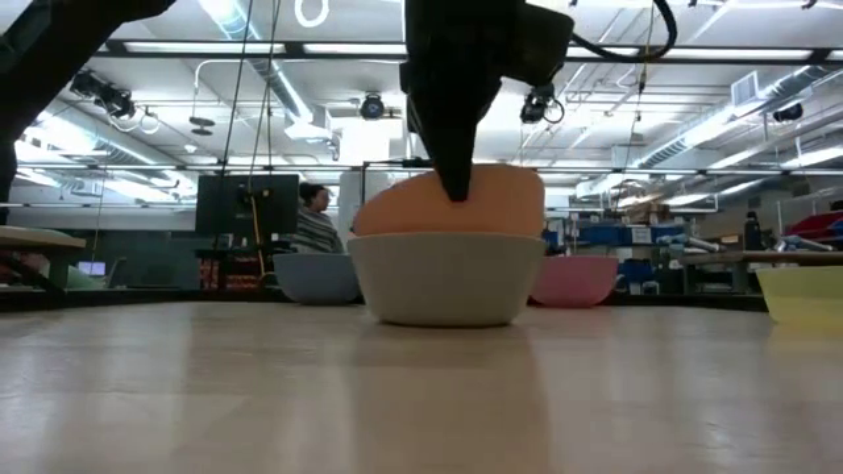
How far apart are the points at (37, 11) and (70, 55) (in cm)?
3.6
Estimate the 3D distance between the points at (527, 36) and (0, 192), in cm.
47.7
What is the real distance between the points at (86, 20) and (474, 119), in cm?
33.8
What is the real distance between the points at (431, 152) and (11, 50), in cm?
35.4
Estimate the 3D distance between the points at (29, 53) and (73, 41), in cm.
3.2
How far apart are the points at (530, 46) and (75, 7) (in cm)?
35.9
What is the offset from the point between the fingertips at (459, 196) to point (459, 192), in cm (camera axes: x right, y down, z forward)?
-0.1, -0.2, -0.6
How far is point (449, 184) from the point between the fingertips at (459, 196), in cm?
1.2
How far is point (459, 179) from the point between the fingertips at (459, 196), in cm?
1.3
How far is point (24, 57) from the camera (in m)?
0.344
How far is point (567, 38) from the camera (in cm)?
28.4
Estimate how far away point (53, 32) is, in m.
0.346
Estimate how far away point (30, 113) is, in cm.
37.8
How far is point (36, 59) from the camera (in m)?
0.351
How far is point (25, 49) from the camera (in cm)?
34.3
